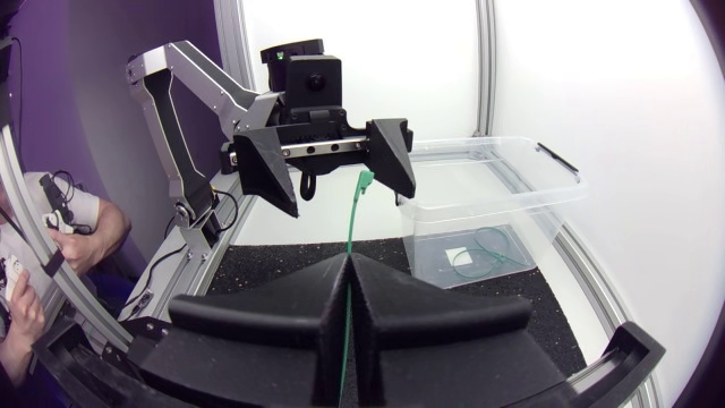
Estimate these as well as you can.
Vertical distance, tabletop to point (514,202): 173 mm
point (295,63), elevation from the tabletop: 323 mm
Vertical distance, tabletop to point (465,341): 277 mm
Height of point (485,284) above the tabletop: 0 mm
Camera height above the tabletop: 320 mm
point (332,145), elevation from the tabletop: 253 mm
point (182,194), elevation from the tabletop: 163 mm
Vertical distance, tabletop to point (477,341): 277 mm
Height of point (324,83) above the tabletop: 302 mm
